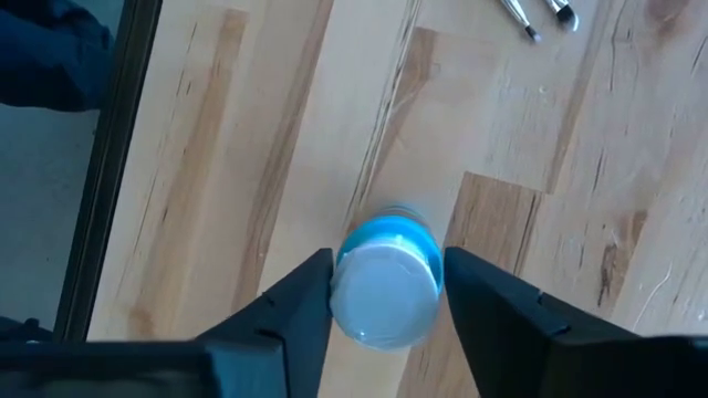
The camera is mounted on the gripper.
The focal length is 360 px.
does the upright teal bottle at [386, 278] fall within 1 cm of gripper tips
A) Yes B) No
B
